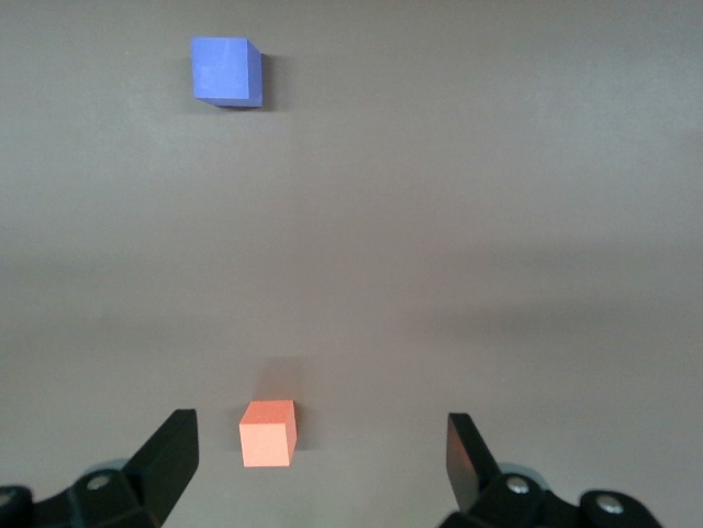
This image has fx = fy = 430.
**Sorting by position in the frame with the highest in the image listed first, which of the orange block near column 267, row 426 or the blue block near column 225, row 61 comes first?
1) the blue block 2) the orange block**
1

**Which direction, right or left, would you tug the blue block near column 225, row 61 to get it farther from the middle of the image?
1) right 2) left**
2

